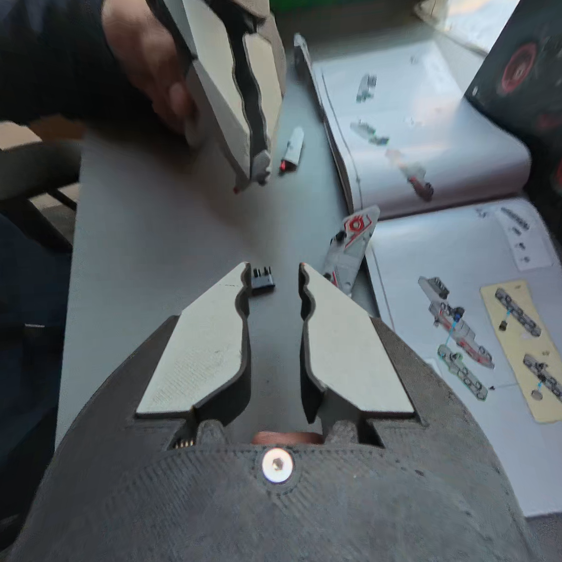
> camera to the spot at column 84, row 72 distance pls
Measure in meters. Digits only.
0.232
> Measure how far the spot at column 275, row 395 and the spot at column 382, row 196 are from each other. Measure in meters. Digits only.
0.162
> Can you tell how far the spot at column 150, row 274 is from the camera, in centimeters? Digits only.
20.5
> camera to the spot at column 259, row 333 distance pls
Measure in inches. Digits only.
7.2
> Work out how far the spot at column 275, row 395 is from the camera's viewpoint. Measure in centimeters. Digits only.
16.7
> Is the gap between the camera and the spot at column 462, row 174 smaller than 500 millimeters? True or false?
true
